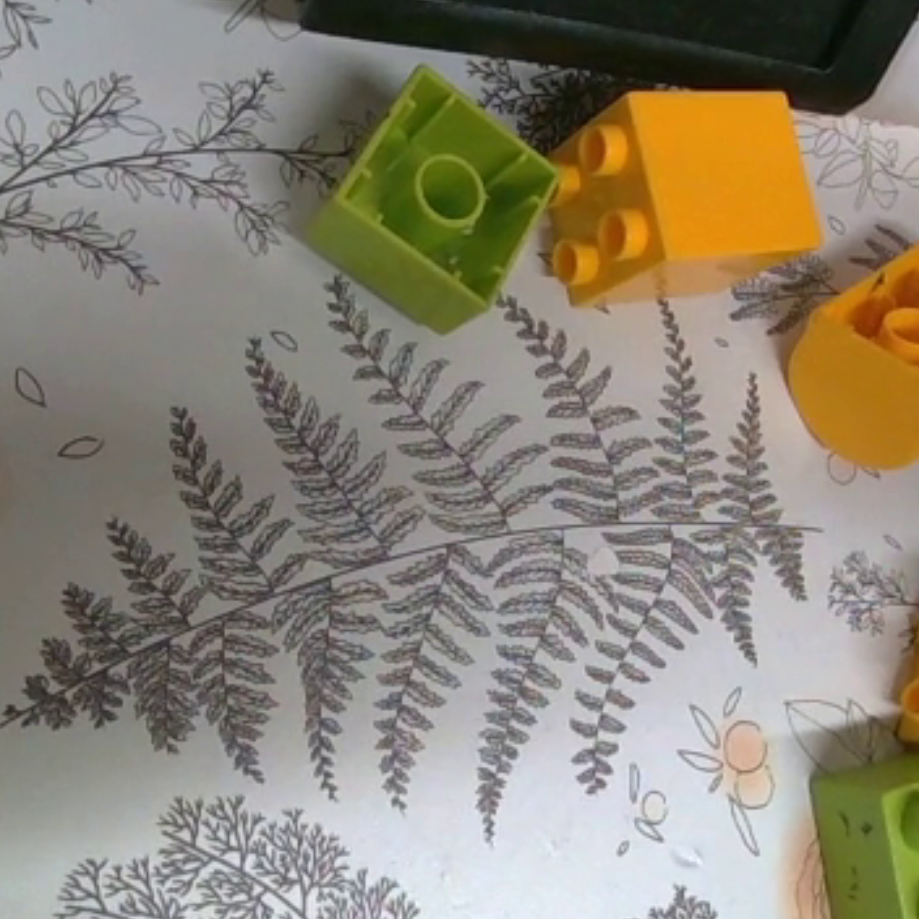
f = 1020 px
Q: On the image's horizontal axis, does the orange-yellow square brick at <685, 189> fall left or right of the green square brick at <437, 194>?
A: right
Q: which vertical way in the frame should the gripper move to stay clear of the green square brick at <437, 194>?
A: down
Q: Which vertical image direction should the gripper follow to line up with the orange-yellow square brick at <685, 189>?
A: up
